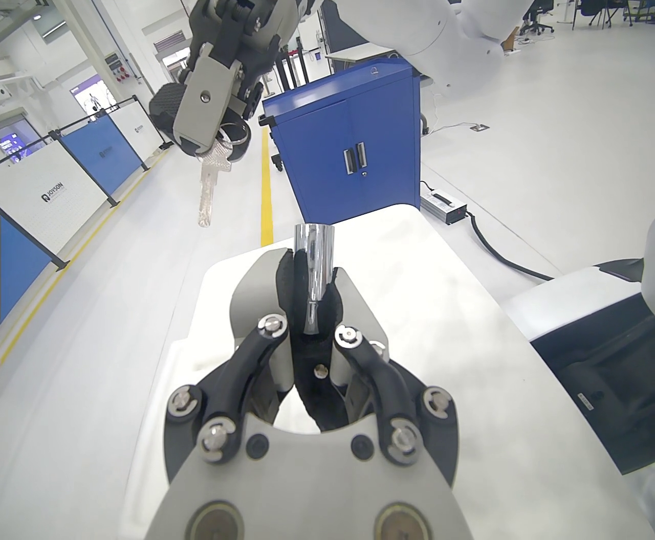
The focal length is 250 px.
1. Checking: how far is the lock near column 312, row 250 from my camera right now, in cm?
It's 11.5 cm away.
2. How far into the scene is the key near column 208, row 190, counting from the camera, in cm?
Estimated at 15.1 cm.
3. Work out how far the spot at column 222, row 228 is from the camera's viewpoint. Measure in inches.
Its depth is about 82.4 in.
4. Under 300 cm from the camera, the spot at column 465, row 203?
yes
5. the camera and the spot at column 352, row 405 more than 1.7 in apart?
yes
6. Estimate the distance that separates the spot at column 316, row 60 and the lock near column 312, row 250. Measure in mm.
That's roughly 5750 mm.
